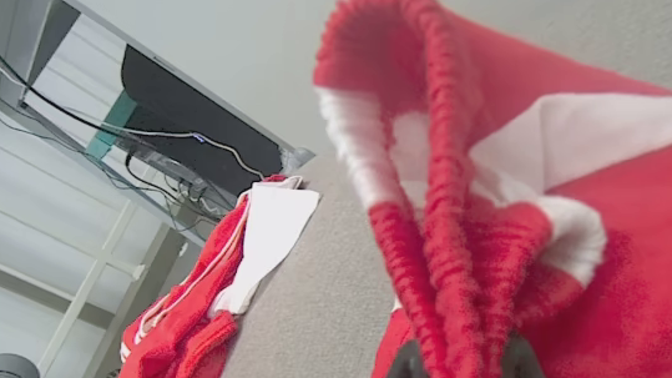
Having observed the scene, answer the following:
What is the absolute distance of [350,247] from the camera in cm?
39.6

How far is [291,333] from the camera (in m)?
0.396

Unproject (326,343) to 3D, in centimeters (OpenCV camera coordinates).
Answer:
(-0.7, 8.7, 34.6)

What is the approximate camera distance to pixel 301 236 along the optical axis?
49.6 cm

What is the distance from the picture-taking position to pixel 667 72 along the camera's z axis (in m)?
0.231

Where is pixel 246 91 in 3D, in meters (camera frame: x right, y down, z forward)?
(-0.142, -0.152, 1.086)

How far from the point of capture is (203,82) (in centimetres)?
111.4

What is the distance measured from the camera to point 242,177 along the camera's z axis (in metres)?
1.780

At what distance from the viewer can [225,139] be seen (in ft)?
5.721

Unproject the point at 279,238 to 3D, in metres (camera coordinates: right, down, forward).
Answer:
(-0.045, 0.041, 0.513)

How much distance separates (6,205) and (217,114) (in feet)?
3.582

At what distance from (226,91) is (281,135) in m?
0.112

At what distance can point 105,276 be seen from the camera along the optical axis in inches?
97.16

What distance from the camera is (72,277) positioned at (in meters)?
2.435
